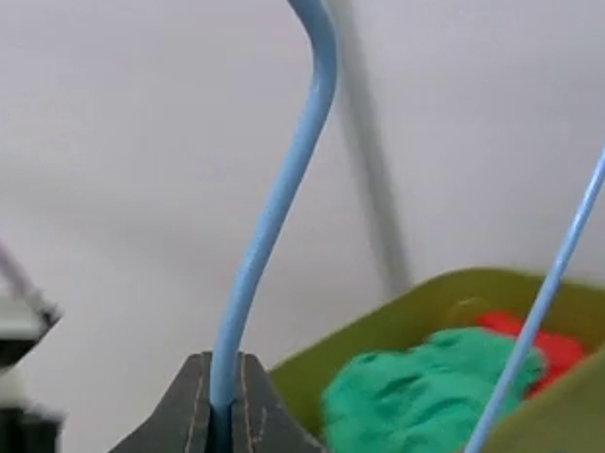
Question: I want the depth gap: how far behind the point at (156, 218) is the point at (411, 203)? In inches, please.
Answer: Approx. 6.0 inches.

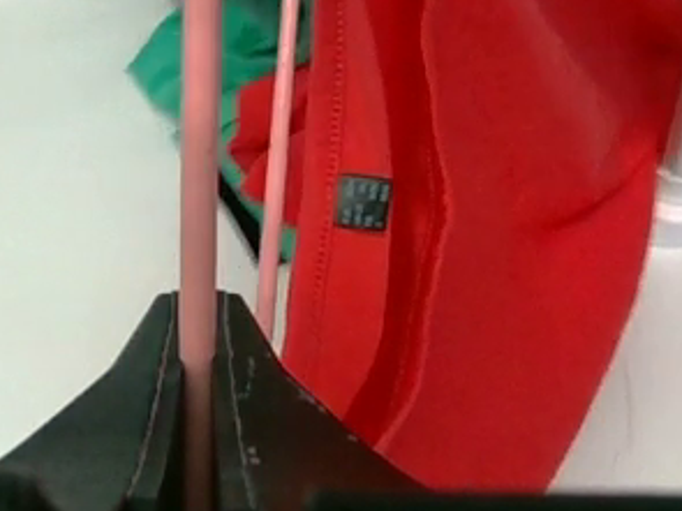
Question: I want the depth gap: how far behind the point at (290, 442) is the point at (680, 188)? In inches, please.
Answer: Approx. 16.6 inches.

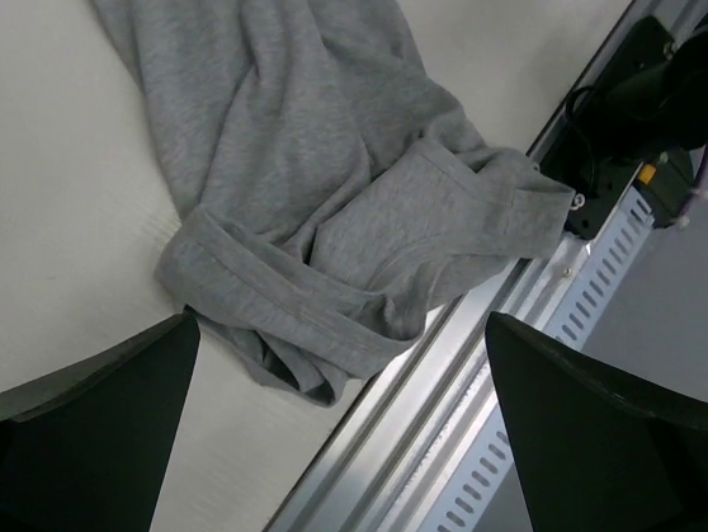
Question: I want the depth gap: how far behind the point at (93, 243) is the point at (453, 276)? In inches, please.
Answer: Approx. 2.0 inches.

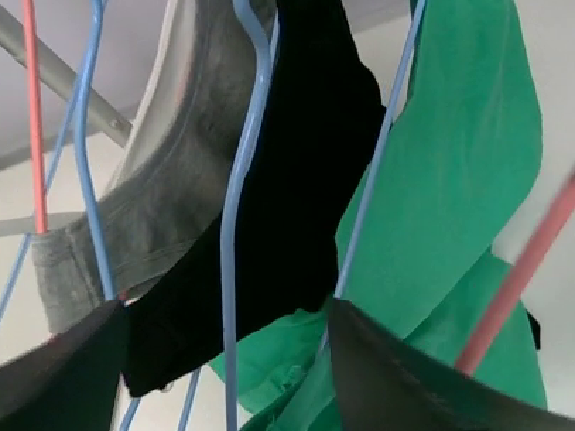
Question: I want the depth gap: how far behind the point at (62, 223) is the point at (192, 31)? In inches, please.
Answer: Approx. 2.7 inches.

